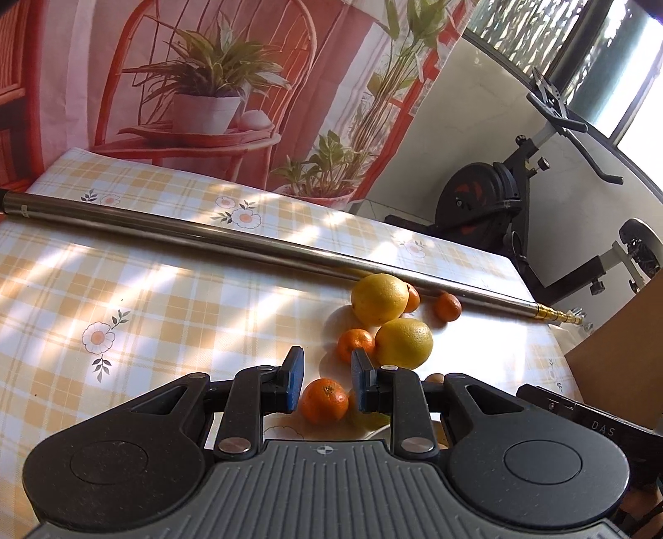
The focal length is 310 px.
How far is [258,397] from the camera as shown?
0.271ft

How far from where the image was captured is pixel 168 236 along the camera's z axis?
288 millimetres

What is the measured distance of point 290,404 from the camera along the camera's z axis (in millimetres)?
99

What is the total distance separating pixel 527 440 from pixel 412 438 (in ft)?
0.093

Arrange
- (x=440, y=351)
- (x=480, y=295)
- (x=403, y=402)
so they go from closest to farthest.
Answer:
(x=403, y=402) < (x=440, y=351) < (x=480, y=295)

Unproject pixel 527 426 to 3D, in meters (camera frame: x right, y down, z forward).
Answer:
(0.049, 0.036, 0.058)

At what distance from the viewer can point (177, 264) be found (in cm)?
28.9

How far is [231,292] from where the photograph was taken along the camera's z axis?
29.4cm

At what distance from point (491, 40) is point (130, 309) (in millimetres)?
1732

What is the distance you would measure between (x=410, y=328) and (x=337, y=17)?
0.612 meters

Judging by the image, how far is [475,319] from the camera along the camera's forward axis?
1.376 feet

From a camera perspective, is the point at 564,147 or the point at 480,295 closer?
the point at 480,295

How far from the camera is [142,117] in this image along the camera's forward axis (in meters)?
0.416

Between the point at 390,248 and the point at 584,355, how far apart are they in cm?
47.7

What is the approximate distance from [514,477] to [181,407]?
8.2 centimetres

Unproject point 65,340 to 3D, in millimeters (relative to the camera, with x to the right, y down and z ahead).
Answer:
(-217, 50, 188)

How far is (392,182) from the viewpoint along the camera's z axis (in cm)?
147.0

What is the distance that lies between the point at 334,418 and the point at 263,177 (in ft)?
2.124

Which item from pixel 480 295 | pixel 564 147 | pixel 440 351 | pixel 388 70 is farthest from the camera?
pixel 564 147

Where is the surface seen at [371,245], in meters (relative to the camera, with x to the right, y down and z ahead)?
(0.065, -0.051, 0.441)

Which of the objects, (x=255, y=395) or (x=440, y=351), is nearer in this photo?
(x=255, y=395)

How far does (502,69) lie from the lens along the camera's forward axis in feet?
3.383

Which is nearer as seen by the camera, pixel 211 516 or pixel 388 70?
pixel 211 516
